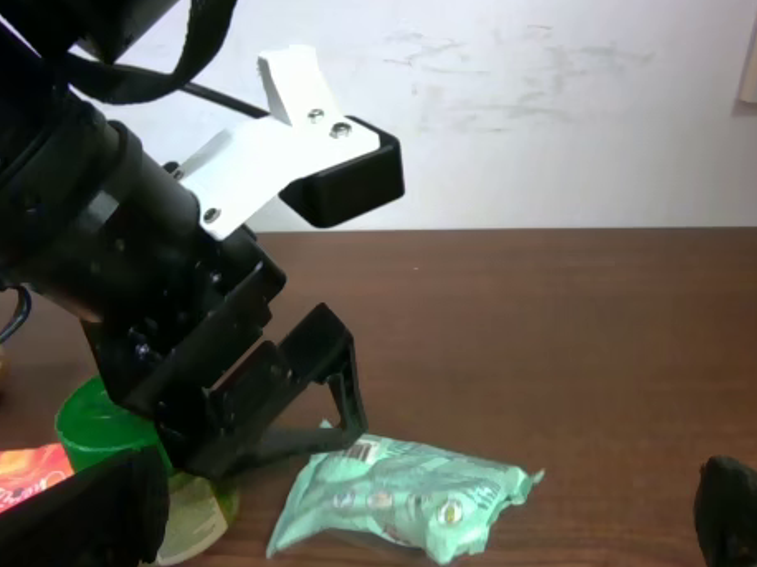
Operator: What planar move lines the claw up with the pale green packet, no forward motion? Reply in plain English.
Robot: The horizontal and vertical correction to target the pale green packet is 0cm right and 12cm down.
Operator: the depth at the pale green packet? Reply in plain English.
Robot: The pale green packet has a depth from the camera of 25cm.
